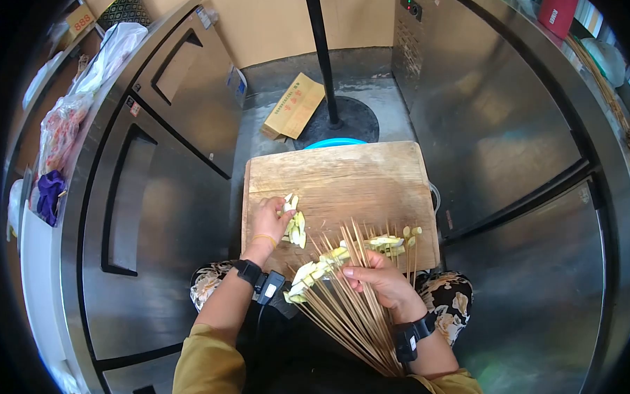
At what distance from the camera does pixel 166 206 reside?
0.487 metres

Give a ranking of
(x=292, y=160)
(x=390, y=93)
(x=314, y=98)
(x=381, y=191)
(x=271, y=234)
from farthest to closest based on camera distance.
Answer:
(x=390, y=93) → (x=314, y=98) → (x=292, y=160) → (x=381, y=191) → (x=271, y=234)

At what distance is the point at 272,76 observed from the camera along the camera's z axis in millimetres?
1098

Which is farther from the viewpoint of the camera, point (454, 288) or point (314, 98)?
point (314, 98)

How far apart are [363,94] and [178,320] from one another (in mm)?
1319

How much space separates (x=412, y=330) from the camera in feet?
0.842

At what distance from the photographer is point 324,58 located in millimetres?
616

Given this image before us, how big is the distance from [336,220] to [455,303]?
0.324 m

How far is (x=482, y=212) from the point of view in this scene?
0.413m

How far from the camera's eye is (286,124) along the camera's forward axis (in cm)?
93.8

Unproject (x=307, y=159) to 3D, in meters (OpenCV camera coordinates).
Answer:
(-0.020, -0.100, 0.573)

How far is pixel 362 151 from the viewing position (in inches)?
21.91

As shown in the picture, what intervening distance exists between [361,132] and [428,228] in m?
0.671

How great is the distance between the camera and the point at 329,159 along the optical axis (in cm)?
56.0

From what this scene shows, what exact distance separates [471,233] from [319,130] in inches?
31.43

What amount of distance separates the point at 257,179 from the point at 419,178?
1.431 ft

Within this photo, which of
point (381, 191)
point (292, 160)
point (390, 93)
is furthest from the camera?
point (390, 93)

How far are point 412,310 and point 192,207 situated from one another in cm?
60.0

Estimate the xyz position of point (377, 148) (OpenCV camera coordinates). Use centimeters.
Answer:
(16.7, -13.2, 55.4)

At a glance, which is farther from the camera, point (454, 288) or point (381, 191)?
point (381, 191)

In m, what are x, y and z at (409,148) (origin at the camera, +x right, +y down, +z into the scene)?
(0.256, -0.133, 0.539)

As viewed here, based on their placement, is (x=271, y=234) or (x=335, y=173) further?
(x=335, y=173)

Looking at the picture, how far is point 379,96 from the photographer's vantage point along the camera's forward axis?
43.90 inches
